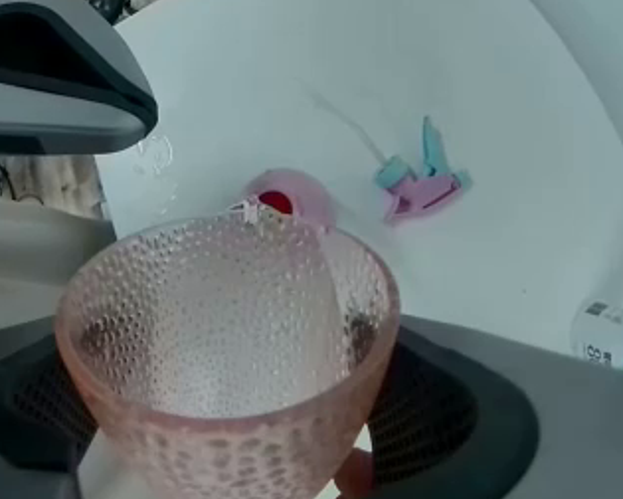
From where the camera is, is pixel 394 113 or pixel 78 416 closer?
pixel 78 416

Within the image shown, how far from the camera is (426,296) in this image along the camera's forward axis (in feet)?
0.993

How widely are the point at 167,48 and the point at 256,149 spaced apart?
18.2cm

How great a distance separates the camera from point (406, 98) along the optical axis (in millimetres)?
293

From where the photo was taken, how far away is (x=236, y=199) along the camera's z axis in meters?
0.294

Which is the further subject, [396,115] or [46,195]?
[46,195]

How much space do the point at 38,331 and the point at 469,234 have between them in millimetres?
332

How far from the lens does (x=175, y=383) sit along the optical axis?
89mm

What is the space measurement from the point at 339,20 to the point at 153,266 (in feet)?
1.129

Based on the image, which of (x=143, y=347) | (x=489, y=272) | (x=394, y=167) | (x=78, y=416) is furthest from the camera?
(x=489, y=272)

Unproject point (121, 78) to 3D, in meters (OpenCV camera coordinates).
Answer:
(-0.072, -0.064, 0.087)

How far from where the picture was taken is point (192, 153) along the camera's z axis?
28.9 centimetres

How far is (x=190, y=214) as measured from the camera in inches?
11.52

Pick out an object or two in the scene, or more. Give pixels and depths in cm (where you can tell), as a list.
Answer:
- pink container [289,199]
- pink dimpled cup [220,379]: 9.3 cm

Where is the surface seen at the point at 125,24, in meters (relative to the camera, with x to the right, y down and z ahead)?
(-0.244, -0.298, 0.277)

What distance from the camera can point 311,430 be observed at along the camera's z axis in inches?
2.40

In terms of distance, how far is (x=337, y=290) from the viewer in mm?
87

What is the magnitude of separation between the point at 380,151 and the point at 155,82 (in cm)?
27.2
